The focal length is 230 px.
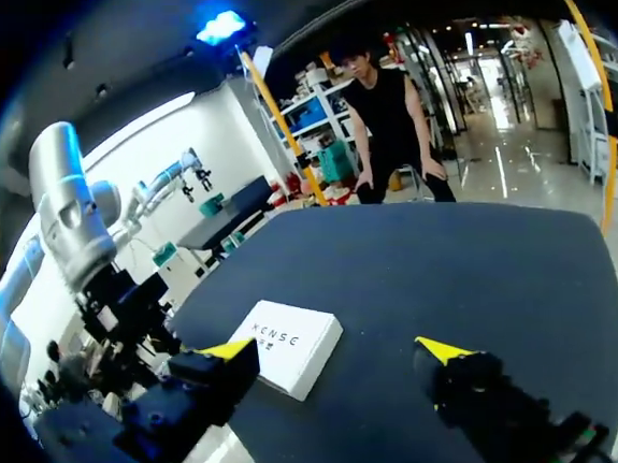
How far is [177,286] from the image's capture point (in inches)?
99.93

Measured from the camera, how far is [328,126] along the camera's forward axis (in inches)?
118.50

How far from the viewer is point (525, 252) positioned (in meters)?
0.270

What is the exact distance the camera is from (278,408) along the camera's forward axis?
27.2 cm

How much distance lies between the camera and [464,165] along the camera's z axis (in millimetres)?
2283

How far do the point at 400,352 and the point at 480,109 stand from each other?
6021 millimetres

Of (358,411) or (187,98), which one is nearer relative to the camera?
(358,411)

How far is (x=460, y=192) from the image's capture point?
186.4 centimetres

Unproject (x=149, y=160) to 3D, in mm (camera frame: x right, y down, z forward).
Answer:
(-2353, -1096, 2590)

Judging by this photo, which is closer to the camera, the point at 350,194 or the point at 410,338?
the point at 410,338

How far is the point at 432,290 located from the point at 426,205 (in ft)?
1.004

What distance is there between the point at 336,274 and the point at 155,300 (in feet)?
1.243

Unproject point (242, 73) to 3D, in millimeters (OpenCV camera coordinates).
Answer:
(-1222, -2763, 3092)

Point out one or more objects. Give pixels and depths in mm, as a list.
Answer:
- box (287, 346): 333 mm

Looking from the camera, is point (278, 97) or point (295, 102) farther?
point (278, 97)

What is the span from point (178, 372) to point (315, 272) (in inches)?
18.82

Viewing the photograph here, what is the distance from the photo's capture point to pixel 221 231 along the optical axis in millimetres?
1467

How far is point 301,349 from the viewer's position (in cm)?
31.3
